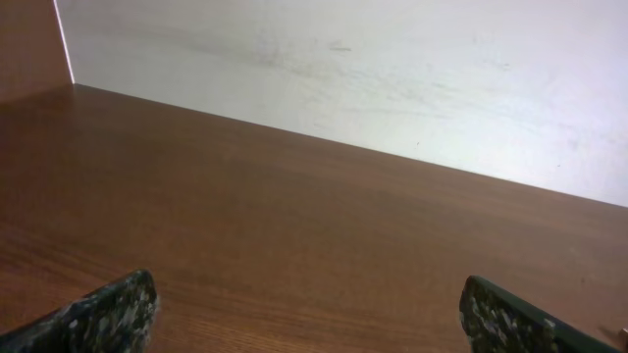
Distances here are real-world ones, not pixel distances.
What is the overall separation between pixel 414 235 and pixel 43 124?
22.45 inches

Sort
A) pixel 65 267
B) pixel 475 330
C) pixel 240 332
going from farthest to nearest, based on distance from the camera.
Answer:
pixel 65 267 > pixel 240 332 > pixel 475 330

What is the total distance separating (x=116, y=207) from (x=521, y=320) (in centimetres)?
39.2

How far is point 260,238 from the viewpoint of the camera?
1.165 feet

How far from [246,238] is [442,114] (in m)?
0.42

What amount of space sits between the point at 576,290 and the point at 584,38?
387 millimetres

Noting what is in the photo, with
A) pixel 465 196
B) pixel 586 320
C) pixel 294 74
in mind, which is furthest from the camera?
pixel 294 74

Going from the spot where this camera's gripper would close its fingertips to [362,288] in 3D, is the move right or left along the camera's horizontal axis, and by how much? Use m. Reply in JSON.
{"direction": "right", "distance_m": 0.049}

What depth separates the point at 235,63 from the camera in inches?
22.88

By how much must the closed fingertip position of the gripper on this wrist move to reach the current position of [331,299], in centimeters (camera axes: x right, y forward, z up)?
(1.6, 20.7, -8.3)

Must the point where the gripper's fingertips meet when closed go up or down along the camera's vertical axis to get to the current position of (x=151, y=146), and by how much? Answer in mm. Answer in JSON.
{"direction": "up", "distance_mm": 80}

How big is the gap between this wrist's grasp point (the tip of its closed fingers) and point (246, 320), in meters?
0.20

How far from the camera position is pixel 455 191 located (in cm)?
53.9

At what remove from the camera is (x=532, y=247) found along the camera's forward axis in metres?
0.44

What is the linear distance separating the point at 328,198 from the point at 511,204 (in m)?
0.33

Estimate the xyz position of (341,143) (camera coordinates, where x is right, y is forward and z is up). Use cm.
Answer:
(5.3, 62.1, 6.5)

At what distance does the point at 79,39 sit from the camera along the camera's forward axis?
0.60 m

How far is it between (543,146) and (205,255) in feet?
1.98

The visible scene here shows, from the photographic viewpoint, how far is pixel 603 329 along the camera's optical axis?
332mm

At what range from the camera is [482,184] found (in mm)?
579

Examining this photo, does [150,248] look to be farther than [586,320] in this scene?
No

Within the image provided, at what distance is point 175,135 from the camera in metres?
0.53

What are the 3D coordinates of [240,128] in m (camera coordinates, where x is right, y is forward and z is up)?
(-0.138, 0.595, 0.090)

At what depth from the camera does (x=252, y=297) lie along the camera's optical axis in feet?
0.94

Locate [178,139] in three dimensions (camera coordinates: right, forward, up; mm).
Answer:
(-221, 515, 61)

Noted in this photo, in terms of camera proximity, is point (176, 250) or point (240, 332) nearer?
point (240, 332)

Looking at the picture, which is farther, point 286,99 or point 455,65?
point 286,99
